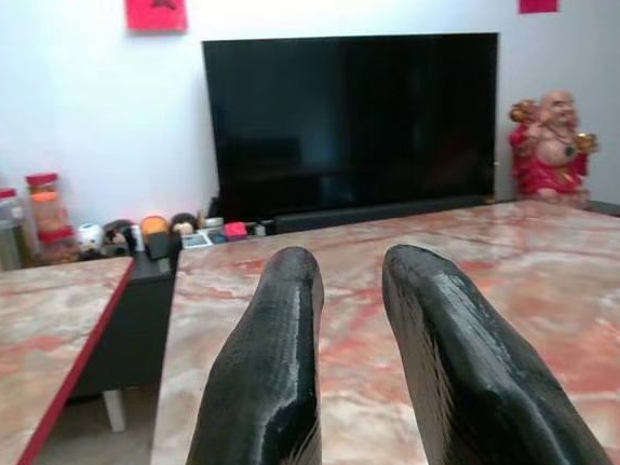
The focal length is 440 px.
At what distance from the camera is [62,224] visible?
141.4 centimetres

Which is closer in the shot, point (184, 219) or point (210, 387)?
point (210, 387)

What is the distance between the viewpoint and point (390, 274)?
9.6 centimetres

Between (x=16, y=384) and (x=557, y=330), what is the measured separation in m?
0.58

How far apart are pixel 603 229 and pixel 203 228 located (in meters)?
1.24

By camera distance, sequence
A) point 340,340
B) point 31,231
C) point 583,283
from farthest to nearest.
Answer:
1. point 31,231
2. point 583,283
3. point 340,340

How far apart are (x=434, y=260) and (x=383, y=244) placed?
0.76 metres

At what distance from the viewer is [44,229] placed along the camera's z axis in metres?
1.39

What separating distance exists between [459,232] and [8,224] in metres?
1.26

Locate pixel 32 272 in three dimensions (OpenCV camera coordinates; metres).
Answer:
(-0.563, 0.082, 0.860)

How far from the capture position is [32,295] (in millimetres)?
724

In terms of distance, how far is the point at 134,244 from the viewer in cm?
154.2

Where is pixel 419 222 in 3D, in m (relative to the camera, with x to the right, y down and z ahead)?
(0.245, -0.021, 0.969)

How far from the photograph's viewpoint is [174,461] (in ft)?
1.07

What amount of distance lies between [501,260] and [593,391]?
34.3 cm

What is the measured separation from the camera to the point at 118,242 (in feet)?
4.96

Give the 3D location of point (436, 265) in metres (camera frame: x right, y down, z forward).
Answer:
(0.025, 0.007, 0.084)

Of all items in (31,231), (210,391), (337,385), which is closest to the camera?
(210,391)

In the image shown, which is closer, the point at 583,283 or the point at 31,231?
the point at 583,283

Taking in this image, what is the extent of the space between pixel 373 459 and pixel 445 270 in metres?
0.28

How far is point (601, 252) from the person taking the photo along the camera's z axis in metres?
0.70

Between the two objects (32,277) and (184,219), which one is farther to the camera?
(184,219)

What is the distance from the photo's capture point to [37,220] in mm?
1386
